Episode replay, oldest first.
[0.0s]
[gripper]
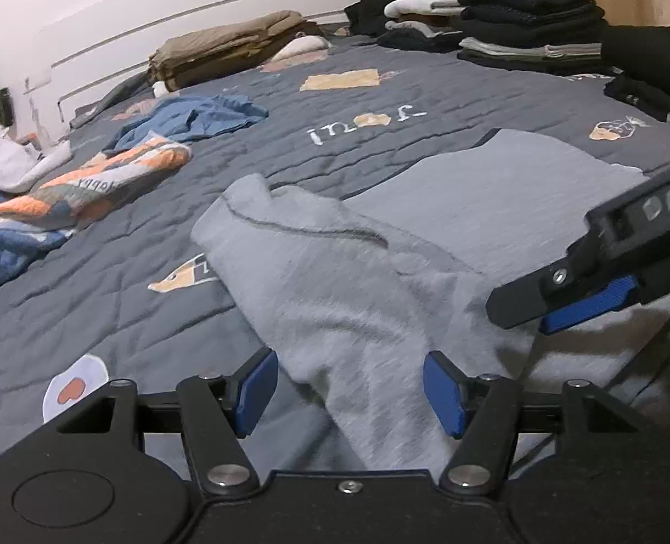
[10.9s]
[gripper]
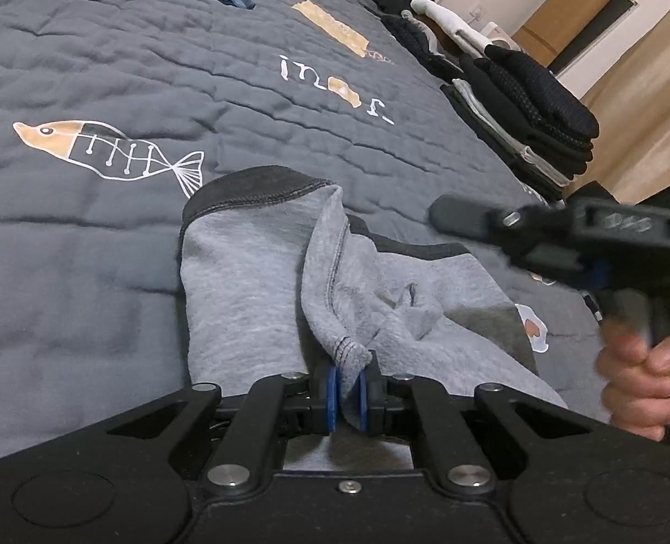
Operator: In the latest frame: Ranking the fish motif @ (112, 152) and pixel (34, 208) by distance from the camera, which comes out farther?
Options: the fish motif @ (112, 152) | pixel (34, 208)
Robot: the fish motif @ (112, 152)
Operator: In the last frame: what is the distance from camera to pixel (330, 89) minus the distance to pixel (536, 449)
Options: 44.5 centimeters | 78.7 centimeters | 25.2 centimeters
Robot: 44.5 centimeters
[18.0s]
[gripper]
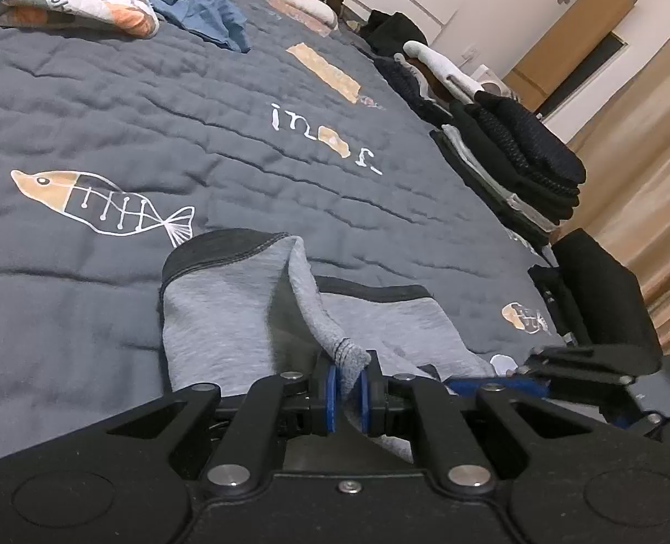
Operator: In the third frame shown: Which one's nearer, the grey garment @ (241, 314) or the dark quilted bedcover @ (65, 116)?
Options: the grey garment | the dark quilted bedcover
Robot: the grey garment
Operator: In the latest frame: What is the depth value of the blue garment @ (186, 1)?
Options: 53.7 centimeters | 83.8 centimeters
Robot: 53.7 centimeters
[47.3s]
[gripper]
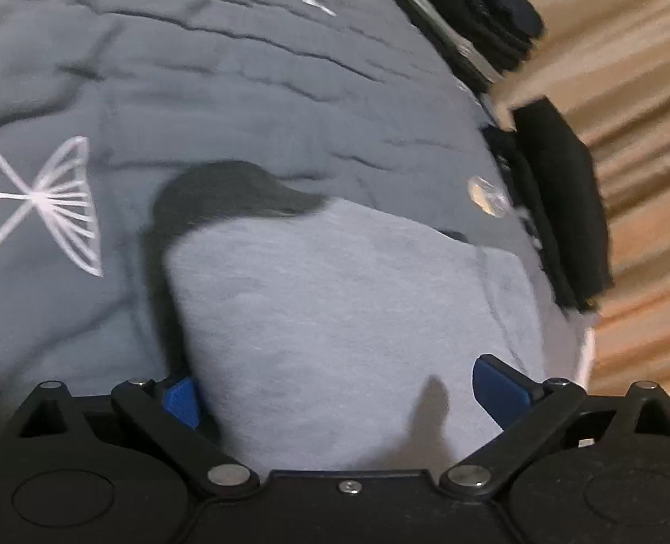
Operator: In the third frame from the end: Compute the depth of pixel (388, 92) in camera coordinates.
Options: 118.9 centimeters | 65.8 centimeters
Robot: 65.8 centimeters
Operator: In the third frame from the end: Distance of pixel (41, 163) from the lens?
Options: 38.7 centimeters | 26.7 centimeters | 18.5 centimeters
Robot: 18.5 centimeters
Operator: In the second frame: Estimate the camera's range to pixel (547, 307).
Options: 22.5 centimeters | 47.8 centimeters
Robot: 47.8 centimeters
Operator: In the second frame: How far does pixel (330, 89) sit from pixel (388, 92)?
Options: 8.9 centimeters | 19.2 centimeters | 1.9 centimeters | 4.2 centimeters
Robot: 19.2 centimeters
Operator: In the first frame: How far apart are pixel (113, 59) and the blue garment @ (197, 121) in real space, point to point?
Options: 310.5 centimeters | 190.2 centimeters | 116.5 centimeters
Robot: 116.5 centimeters
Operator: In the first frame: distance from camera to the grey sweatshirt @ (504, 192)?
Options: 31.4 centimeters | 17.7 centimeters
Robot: 31.4 centimeters
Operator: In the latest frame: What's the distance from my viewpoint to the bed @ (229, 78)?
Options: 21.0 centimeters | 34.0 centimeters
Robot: 21.0 centimeters
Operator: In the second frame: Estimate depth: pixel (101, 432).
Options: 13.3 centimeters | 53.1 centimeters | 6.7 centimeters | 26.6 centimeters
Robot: 6.7 centimeters
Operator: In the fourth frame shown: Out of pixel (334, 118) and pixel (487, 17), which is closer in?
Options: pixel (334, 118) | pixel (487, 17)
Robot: pixel (334, 118)
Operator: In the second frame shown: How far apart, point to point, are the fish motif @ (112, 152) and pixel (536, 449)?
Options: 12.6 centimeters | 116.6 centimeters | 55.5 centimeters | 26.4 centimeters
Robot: 26.4 centimeters
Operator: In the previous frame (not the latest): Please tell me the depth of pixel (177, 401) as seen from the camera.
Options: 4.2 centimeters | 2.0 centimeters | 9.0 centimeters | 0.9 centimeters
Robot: 9.0 centimeters
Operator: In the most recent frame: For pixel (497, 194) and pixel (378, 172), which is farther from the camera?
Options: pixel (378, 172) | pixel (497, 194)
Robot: pixel (497, 194)
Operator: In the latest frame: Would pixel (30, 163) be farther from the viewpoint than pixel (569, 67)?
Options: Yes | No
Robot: No
